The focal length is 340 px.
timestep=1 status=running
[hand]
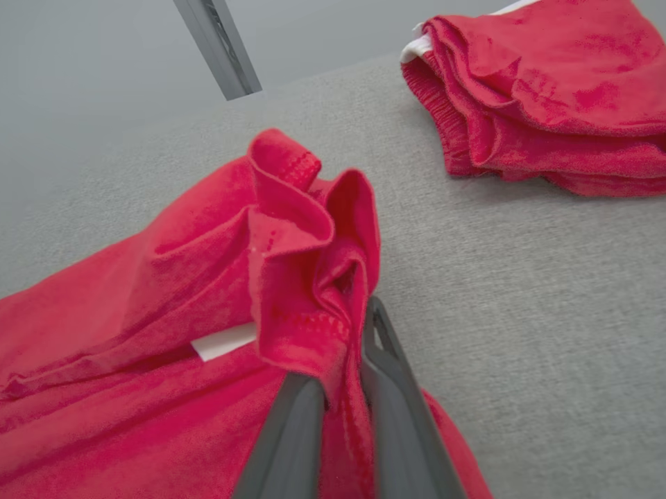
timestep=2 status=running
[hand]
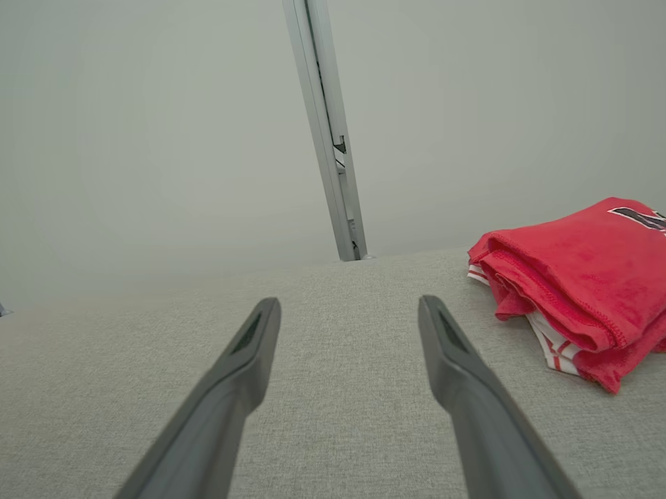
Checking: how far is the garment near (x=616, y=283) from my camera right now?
23 cm.
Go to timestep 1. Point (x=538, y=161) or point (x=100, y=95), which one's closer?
Point (x=538, y=161).
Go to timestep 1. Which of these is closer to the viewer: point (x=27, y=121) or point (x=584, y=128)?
Point (x=584, y=128).
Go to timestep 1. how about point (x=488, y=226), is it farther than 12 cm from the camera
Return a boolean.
True
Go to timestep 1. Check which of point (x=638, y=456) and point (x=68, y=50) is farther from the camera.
Point (x=68, y=50).
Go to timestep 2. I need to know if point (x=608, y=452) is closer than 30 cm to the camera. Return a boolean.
True
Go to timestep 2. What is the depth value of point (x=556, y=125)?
57 cm.
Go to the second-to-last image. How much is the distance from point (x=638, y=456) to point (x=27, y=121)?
81 cm.
